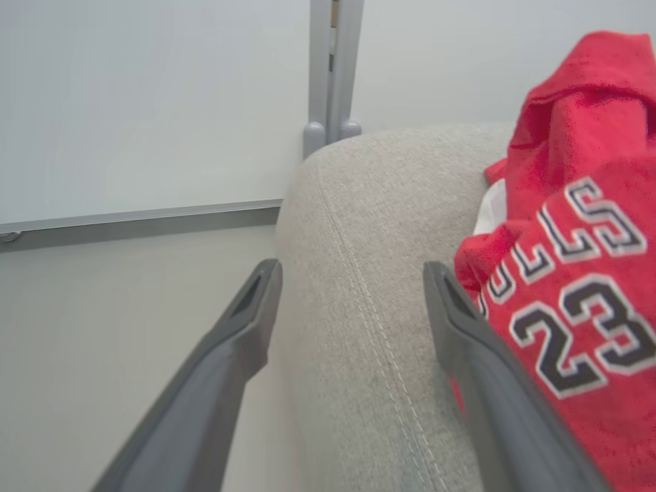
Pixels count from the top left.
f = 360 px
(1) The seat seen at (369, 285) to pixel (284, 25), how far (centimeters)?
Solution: 45.6 cm
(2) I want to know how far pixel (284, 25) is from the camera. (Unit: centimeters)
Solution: 51.5 cm
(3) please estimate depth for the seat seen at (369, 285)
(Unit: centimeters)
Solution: 23.8 cm
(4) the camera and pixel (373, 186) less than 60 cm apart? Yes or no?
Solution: Yes
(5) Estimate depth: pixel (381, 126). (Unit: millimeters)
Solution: 662 mm
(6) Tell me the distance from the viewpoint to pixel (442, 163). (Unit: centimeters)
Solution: 31.1 cm
